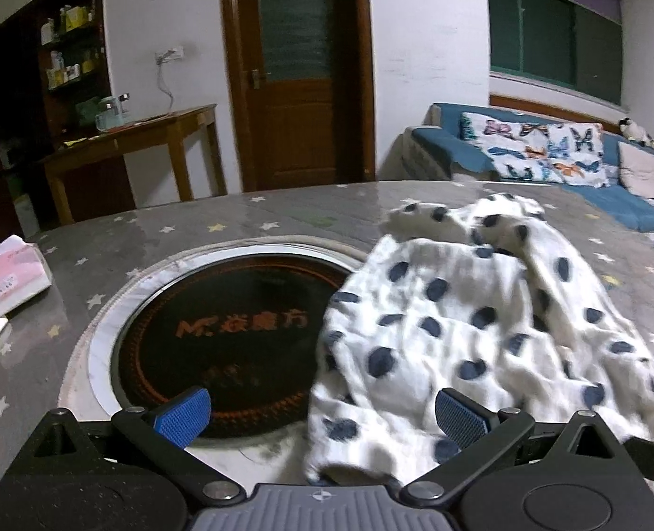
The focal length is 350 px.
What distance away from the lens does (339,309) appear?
0.273 meters

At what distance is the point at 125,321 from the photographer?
0.292m

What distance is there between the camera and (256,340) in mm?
266

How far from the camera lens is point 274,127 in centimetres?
225.7

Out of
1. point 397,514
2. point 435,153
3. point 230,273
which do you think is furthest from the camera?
point 435,153

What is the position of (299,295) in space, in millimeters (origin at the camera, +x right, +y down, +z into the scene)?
(-25, 27, 315)

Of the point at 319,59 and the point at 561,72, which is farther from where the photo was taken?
the point at 561,72

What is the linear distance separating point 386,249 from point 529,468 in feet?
0.977

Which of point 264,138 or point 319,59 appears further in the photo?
point 264,138

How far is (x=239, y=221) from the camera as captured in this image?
46.6cm

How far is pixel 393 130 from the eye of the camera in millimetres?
2096

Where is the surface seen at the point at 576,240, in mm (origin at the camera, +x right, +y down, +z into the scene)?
(341, -44, 390)

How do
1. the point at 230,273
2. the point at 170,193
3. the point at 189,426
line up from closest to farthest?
the point at 189,426 → the point at 230,273 → the point at 170,193

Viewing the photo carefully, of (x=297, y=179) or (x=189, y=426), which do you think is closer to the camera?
(x=189, y=426)

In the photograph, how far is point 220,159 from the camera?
2125 mm

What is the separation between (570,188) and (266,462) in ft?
7.118

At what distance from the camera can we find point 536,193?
0.550 metres

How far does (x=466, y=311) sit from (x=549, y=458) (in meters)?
0.195

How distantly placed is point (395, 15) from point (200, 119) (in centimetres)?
131.0

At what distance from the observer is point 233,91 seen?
1.926 metres

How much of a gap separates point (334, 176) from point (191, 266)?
219.8 centimetres

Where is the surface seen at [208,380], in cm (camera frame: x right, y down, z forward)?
(-8.5, 8.0, 22.9)

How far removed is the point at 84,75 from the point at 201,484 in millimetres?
2834
